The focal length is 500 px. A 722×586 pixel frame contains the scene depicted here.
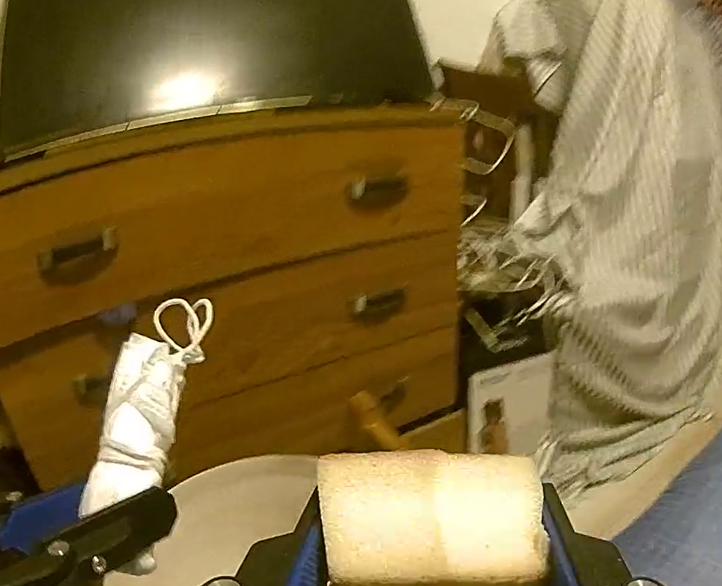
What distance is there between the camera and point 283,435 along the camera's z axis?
0.747m

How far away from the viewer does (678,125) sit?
3.293 ft

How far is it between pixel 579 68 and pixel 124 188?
3.662 ft

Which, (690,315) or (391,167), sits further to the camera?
(690,315)

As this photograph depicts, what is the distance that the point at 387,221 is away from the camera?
0.785 metres

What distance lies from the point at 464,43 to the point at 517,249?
0.567 m

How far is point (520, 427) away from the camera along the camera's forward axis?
3.126ft

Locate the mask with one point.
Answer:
(134, 418)

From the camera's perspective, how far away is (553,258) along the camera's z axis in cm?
102.8

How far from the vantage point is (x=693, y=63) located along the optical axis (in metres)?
1.038

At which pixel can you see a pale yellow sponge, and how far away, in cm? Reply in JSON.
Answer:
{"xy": [434, 530], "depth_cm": 8.6}

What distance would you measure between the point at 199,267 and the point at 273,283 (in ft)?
0.365

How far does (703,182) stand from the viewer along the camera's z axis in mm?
1105

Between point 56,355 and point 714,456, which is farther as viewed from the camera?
point 56,355

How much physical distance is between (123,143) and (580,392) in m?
0.973

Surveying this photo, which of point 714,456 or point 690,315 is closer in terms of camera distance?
point 714,456

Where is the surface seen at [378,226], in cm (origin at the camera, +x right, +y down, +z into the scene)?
(2.6, -10.5, 77.9)

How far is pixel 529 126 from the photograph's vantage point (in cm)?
120.1

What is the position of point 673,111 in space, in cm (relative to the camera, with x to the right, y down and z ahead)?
(73.0, -48.1, 98.7)
